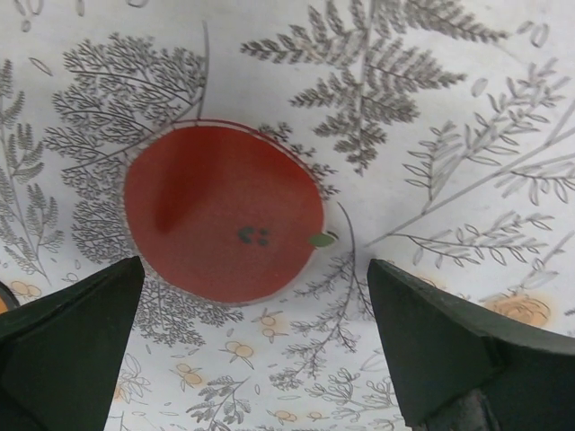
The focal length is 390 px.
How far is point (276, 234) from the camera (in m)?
0.149
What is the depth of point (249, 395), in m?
0.228
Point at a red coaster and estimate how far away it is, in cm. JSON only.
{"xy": [225, 211], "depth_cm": 14.6}
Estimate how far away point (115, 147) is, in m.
0.138
